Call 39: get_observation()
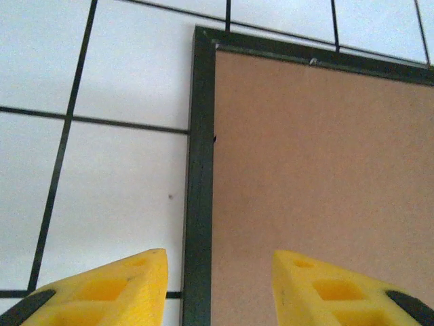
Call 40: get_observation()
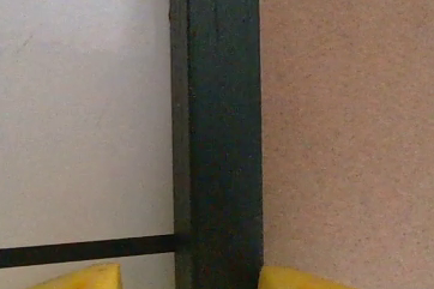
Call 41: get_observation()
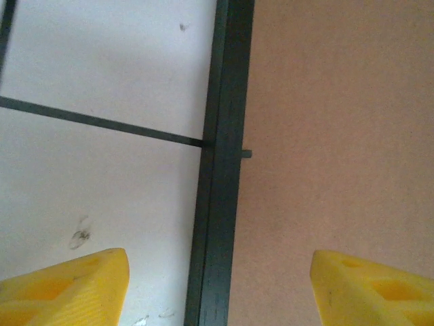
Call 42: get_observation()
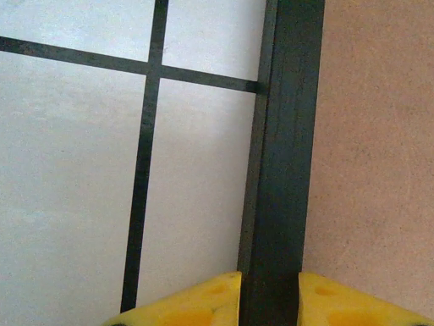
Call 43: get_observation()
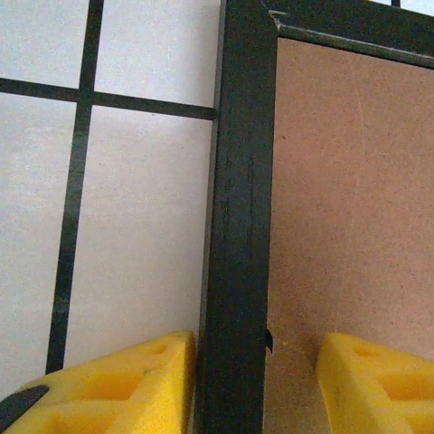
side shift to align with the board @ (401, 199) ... Right 0.047 meters
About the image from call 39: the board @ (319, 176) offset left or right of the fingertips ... Right 0.072 meters
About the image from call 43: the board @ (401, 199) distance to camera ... 0.118 meters
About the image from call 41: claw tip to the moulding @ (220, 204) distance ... 0.037 meters
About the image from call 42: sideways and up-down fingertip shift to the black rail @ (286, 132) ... Right 0.005 meters / up 0.040 meters
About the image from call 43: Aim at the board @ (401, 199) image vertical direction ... Up
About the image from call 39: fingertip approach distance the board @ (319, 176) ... 0.100 meters
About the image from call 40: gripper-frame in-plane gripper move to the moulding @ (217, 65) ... Right 0.005 meters / up 0.039 meters
